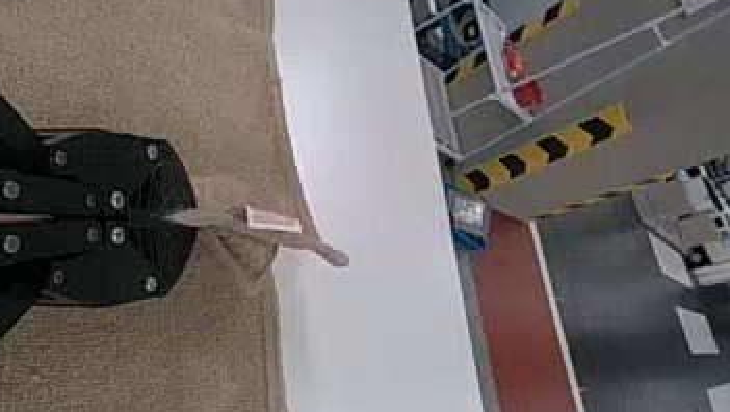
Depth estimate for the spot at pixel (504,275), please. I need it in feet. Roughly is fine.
8 ft
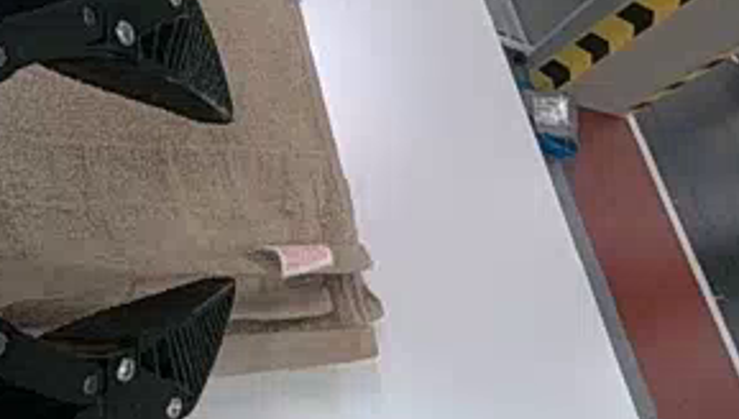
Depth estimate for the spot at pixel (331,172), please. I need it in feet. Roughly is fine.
1 ft
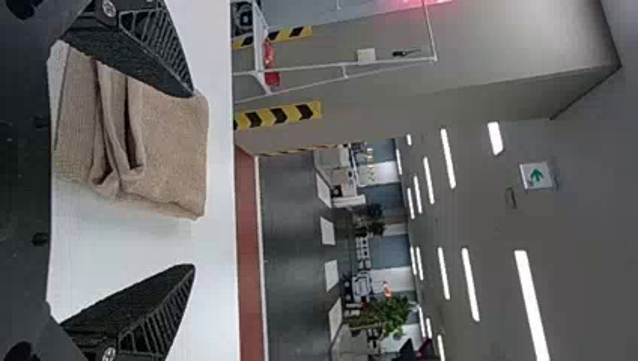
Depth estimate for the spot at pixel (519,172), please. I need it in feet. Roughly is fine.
12 ft
